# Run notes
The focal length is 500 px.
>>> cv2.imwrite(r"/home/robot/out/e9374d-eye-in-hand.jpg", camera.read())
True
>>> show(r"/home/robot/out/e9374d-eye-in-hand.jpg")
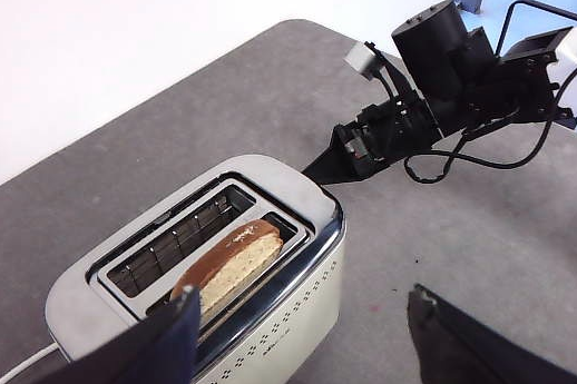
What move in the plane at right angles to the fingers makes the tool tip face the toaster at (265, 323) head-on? 3.2 centimetres left, then 16.0 centimetres down
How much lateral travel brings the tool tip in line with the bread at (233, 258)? 5.4 centimetres left
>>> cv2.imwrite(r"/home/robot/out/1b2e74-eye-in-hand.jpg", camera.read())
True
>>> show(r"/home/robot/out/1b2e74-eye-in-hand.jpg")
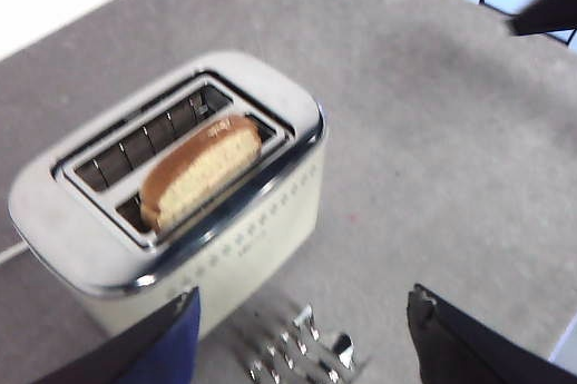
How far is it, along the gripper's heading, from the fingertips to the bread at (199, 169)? 23.0 centimetres
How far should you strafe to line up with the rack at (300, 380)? 0.5 centimetres left
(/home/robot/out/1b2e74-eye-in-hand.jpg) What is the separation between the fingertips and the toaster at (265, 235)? 31.5 centimetres
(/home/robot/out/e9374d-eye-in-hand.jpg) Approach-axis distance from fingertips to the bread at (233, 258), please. 22.1 centimetres
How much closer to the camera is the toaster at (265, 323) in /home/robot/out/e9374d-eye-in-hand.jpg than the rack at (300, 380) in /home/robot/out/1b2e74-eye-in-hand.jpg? 9.0 centimetres
